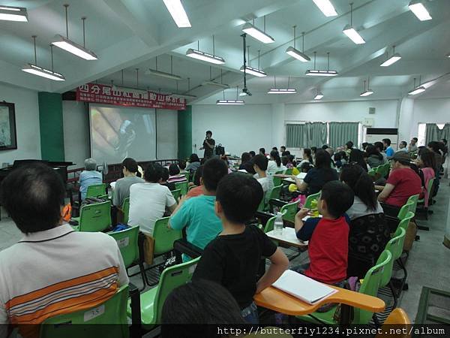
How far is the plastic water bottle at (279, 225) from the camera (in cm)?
263.7
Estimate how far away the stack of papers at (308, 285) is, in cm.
156.3
